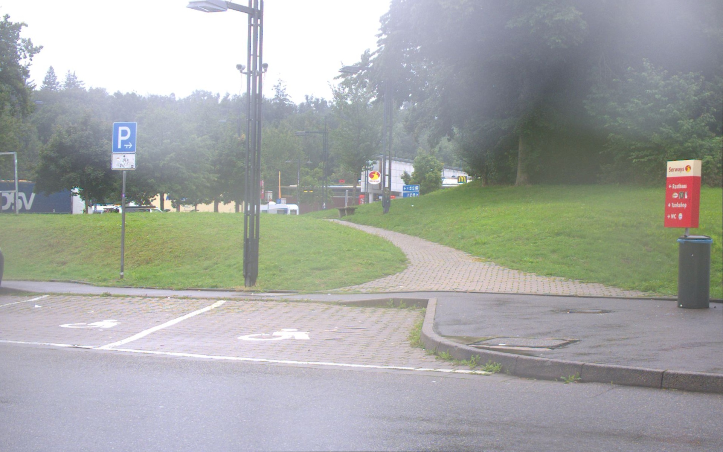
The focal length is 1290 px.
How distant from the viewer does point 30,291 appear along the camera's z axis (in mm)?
23619

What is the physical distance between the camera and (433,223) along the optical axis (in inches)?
1519

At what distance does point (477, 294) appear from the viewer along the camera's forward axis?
772 inches

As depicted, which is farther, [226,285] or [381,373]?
[226,285]

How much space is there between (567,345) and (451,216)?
26299mm

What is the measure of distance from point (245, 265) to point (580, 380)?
50.7 ft

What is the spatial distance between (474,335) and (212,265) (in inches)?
508

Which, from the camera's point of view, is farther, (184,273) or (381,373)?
(184,273)

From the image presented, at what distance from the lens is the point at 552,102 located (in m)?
45.5

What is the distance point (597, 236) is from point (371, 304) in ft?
35.3

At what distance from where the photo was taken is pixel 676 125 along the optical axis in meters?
40.1

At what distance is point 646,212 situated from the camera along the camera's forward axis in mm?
31875

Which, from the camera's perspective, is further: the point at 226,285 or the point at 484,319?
the point at 226,285

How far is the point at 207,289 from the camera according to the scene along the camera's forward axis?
920 inches

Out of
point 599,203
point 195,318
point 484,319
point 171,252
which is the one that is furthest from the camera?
point 599,203

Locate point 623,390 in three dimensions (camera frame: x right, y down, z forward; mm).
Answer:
(2219, 1409, 10836)

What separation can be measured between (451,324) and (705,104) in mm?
26885

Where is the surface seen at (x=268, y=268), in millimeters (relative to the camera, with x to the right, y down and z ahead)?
(-1780, 914, 25284)

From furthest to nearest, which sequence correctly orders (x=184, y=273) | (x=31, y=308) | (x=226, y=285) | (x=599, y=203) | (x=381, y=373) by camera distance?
(x=599, y=203) > (x=184, y=273) > (x=226, y=285) > (x=31, y=308) > (x=381, y=373)

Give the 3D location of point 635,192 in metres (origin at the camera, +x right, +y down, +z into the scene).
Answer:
(8.35, -0.86, 39.03)

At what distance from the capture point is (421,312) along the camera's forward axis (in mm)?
18614

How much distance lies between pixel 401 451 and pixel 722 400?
3344 mm

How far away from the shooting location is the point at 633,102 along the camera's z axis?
1700 inches
